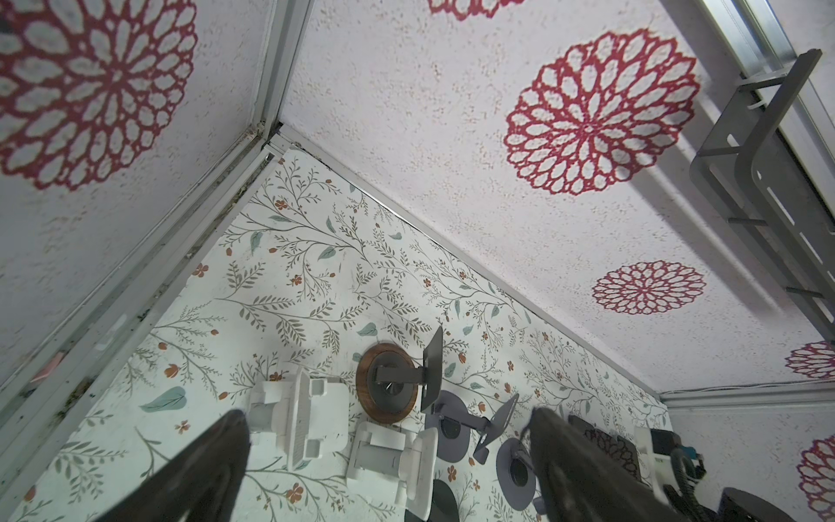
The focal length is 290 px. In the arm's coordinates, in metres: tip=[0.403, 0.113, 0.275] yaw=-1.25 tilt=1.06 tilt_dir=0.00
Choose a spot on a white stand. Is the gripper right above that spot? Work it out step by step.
White stand: at (392, 457)
Spot straight below the gripper: (280, 430)
Offset right in the image ≈ 0.117 m
Offset up in the image ≈ -0.023 m
Image right, in the arm's axes = (cos(yaw), sin(yaw)) = (cos(-1.25), sin(-1.25)) = (0.315, -0.949)
Image up, in the arm's axes = (-sin(yaw), cos(yaw)) = (0.949, 0.315)
Move = offset right × image right + offset up × image up = 0.117 × (0.315, -0.949) + (-0.023) × (0.949, 0.315) = (0.015, -0.118) m
New position = tip + move = (0.403, 0.113) + (0.015, -0.118) = (0.418, -0.005) m
Length of the move = √(0.015² + (-0.118)²) = 0.119 m
Lined up (within 0.02 m)? 0.119 ≥ 0.02, so no
